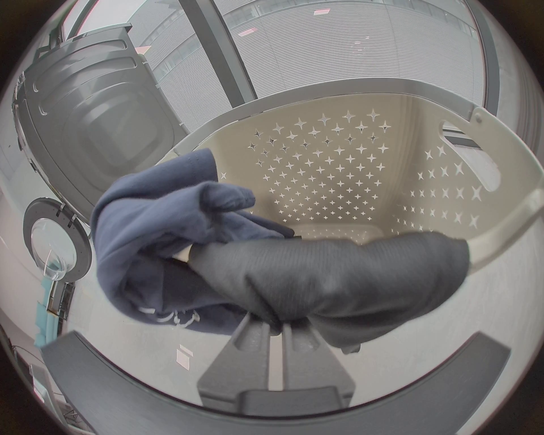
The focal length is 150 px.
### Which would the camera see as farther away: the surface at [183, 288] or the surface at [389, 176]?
The surface at [389, 176].

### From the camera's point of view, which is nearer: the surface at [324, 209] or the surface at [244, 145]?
The surface at [244, 145].

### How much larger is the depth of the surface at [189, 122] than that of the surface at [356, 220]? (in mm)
382 millimetres.

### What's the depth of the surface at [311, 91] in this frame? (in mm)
176 millimetres.

